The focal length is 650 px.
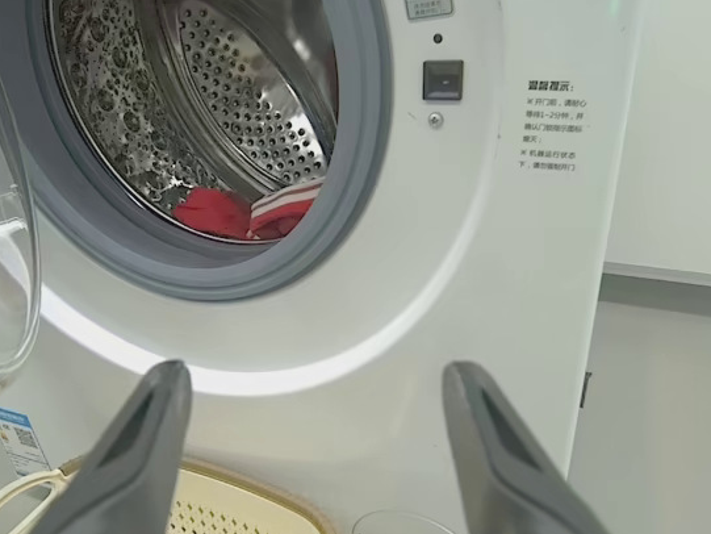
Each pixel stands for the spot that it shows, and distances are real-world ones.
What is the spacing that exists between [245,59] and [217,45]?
1.47 inches

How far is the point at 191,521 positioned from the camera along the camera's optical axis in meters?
0.553

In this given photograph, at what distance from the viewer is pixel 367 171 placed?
0.397 metres

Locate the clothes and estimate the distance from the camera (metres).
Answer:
(237, 213), 0.558 metres

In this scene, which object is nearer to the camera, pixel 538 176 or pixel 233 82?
pixel 538 176

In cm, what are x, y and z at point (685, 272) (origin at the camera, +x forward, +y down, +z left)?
(94.5, 1.2, -44.8)

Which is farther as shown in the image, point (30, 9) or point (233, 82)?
point (233, 82)

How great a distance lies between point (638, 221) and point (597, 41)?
2.197 ft

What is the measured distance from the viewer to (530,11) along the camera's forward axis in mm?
328

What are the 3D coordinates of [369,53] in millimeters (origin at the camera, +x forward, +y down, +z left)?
(371, -112, -6)

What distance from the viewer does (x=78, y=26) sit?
57.7cm

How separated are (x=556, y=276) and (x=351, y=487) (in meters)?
0.237

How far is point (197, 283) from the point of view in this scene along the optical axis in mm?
478

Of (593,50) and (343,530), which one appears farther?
(343,530)

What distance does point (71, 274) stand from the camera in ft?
1.705

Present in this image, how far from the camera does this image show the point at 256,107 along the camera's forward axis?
80.6 cm

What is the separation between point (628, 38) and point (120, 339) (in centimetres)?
41.2

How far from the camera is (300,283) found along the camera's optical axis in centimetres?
45.1
